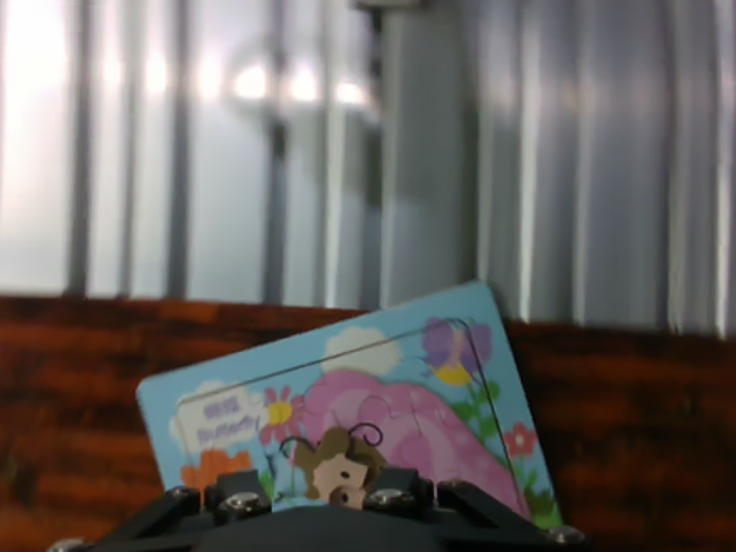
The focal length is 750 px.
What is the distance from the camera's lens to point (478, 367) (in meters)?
0.30

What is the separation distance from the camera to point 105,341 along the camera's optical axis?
0.30 meters

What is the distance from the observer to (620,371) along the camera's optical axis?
31.3cm

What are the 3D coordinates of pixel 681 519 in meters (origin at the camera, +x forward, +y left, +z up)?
(0.313, -0.126, -0.098)

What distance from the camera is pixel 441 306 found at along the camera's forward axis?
30.4 cm

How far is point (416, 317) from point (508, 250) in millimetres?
47

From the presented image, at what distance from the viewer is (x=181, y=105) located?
0.31 meters

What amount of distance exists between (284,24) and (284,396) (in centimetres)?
15.2

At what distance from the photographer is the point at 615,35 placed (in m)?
0.32

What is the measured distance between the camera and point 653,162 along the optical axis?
317 millimetres

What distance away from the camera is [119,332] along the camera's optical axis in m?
0.30

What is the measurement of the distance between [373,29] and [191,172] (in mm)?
95

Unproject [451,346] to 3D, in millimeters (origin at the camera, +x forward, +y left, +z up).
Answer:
(304, -33, -28)

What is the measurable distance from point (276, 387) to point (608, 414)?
135mm

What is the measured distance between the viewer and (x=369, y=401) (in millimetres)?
302

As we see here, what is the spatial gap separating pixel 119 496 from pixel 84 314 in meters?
0.07

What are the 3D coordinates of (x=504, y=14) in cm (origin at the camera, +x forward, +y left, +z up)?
(31.4, -5.6, 10.8)

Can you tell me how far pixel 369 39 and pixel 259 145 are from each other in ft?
0.21
